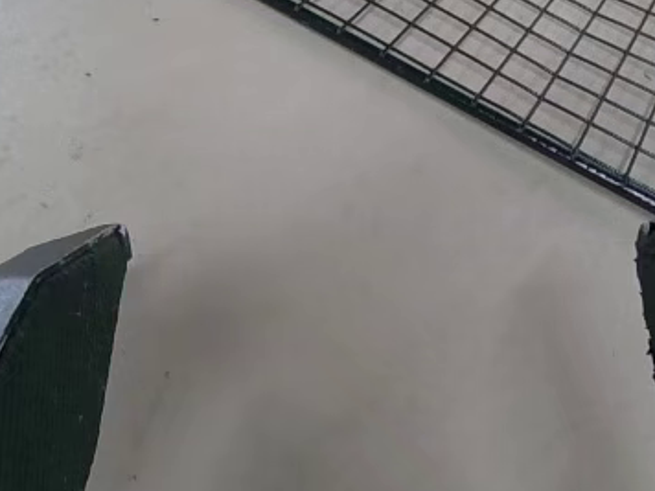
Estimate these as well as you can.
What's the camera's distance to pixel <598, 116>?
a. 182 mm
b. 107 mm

a.

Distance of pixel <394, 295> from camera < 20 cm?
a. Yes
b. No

a.

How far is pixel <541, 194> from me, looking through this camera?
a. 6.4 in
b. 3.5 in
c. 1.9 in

a.

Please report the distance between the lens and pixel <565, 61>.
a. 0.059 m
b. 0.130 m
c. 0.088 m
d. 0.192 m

d.

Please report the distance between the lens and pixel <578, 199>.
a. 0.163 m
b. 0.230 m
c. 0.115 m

a.

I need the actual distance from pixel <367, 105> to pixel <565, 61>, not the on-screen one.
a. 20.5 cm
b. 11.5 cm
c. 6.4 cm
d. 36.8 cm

c.

